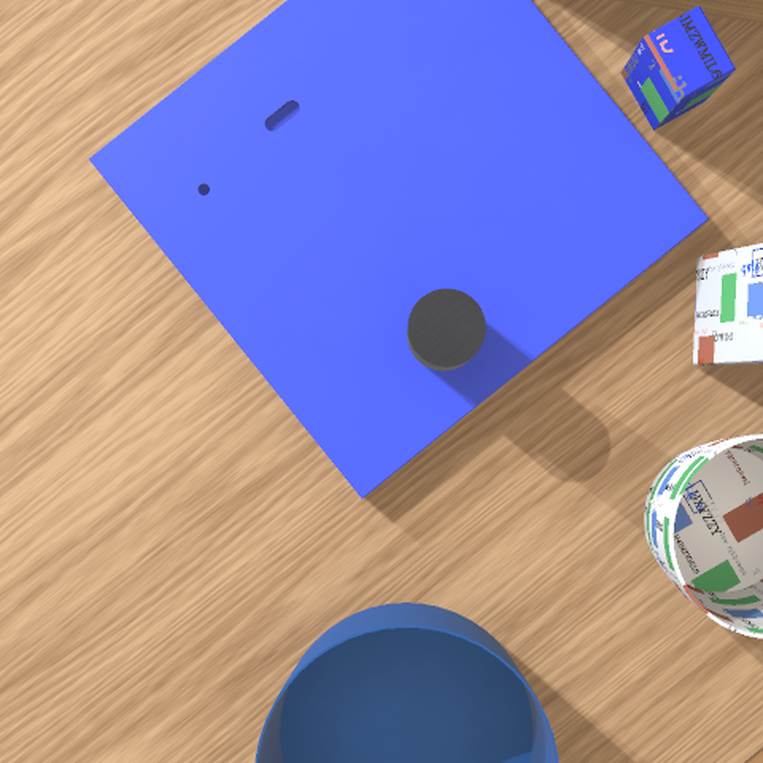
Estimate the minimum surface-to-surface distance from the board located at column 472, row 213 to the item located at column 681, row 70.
approx. 1.0cm

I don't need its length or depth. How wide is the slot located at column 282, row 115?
approx. 0.7cm

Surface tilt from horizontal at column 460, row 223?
approx. 0°

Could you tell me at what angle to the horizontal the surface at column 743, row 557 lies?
approx. 0°

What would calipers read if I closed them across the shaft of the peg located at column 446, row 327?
approx. 3.2cm

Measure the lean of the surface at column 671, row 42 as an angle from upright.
approx. 90°

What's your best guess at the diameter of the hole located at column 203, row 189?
approx. 0.5cm

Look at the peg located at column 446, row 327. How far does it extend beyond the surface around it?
approx. 5.2cm

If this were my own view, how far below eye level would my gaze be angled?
approx. 88°

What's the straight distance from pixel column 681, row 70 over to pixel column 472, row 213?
approx. 10.9cm

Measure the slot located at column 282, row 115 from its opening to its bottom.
approx. 0.4cm

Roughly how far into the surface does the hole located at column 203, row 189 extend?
approx. 0.5cm

